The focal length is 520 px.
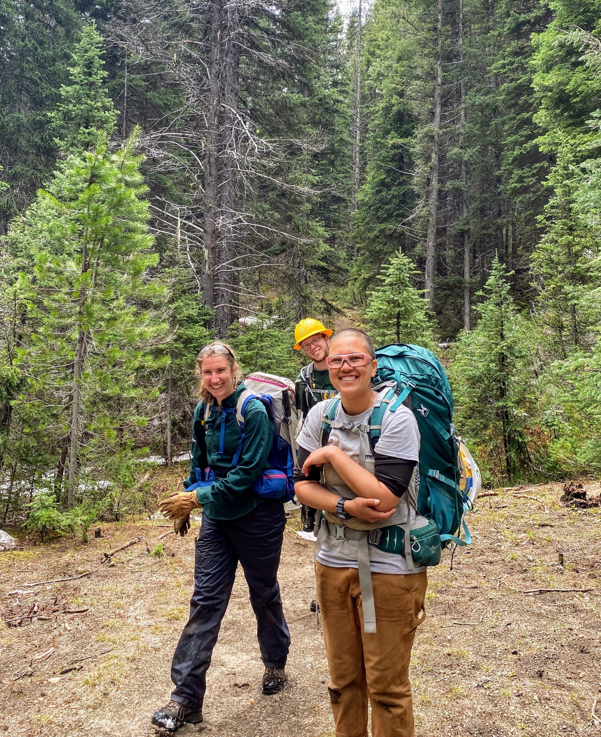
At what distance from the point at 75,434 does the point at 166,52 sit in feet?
39.0

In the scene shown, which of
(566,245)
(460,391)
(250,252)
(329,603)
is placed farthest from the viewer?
(250,252)

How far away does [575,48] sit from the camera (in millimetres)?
16203

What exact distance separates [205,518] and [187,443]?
43.2ft

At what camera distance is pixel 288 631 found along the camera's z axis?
3809 millimetres

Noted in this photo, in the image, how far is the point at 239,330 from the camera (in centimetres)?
1552

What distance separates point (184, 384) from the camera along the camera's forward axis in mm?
14562

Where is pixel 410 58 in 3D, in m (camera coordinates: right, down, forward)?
(5.45, -15.42, 25.67)

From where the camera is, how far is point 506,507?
26.2 ft

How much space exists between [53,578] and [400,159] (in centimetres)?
2455

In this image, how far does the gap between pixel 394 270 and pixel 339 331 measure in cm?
777

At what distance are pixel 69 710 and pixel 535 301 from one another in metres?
17.4

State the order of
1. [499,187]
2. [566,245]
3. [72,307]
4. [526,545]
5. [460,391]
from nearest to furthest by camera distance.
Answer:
1. [526,545]
2. [72,307]
3. [460,391]
4. [566,245]
5. [499,187]

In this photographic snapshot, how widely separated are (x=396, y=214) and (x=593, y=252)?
565 inches

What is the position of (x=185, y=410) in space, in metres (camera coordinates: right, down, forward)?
(-3.27, 1.19, 14.73)

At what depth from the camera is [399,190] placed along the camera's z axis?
24.6m

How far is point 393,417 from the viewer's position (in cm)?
224

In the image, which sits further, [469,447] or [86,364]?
[469,447]

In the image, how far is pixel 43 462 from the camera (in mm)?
8023

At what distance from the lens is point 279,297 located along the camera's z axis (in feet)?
61.9

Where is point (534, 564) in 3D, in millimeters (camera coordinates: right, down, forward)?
(2611, 2189, 5754)

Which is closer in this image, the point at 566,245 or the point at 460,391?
the point at 460,391

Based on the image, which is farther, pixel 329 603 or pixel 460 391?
pixel 460 391
